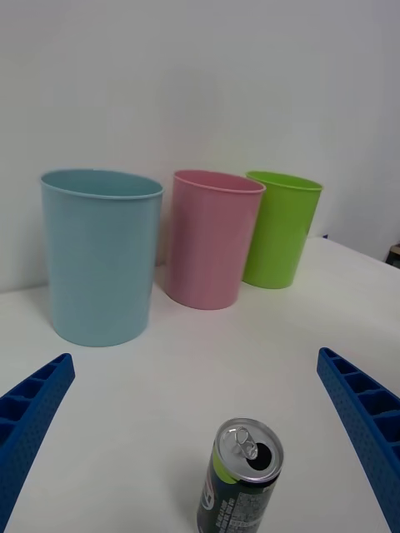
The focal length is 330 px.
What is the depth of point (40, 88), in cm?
47.1
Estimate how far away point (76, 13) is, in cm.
46.1
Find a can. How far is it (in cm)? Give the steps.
Pixel: (242, 476)
Endpoints: (206, 471), (274, 487)
Span in the image = sqrt((274 - 206)^2 + (487 - 471)^2) = 70 px
Physical span: about 5.2 cm
Depth = focal length * physical span / span in the image = 330 * 5.2 / 70 = 24.5 cm
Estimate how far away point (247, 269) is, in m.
0.716
